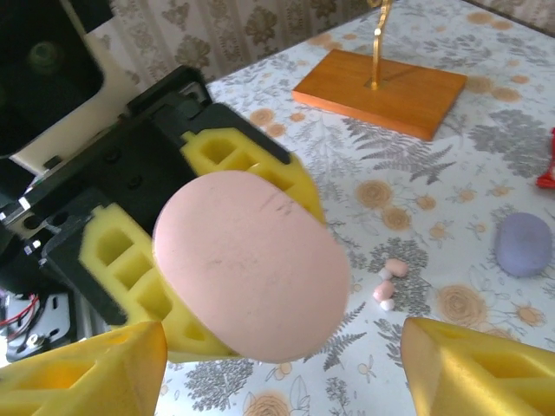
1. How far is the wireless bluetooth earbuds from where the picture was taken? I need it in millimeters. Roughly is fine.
317
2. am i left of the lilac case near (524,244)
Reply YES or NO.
YES
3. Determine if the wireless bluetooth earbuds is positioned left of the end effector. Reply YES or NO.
NO
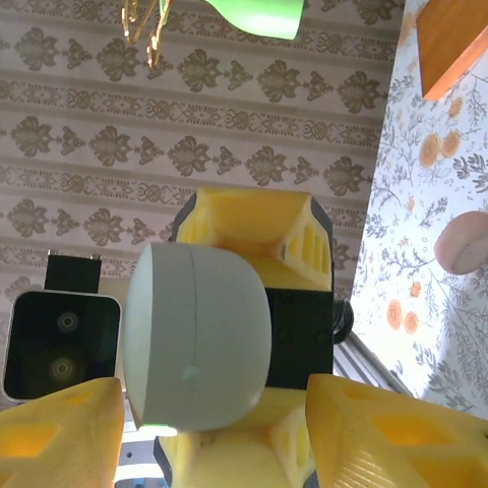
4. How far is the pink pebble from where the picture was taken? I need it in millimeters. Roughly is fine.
330
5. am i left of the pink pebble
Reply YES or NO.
YES
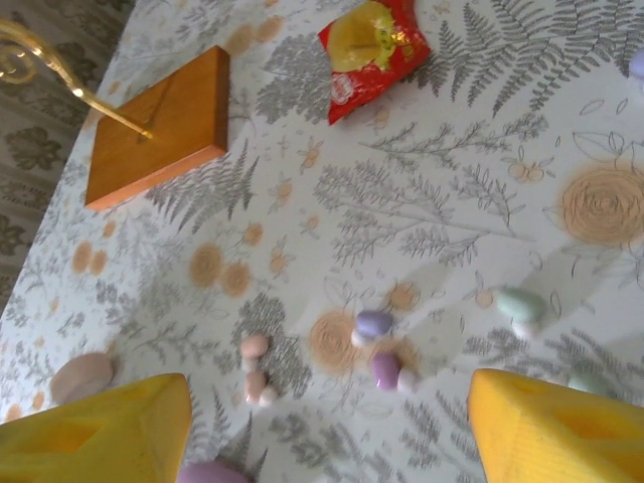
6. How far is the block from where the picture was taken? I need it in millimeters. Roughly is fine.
414
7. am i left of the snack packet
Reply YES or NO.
YES
